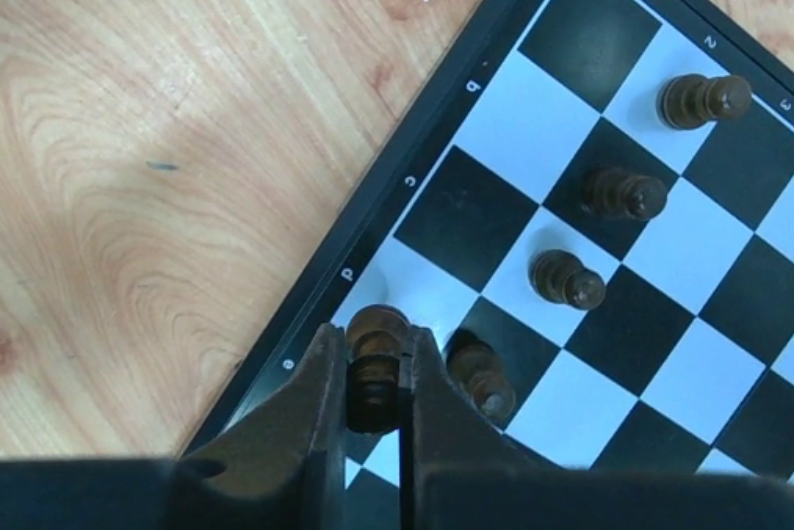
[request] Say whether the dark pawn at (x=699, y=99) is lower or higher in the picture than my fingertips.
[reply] Higher.
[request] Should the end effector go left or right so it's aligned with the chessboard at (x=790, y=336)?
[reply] Right.
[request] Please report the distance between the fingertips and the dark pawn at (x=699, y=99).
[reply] About 10.8 cm.
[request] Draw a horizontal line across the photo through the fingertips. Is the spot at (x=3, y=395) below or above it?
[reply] Below.
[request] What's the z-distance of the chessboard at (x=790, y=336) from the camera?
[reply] About 21.7 cm.
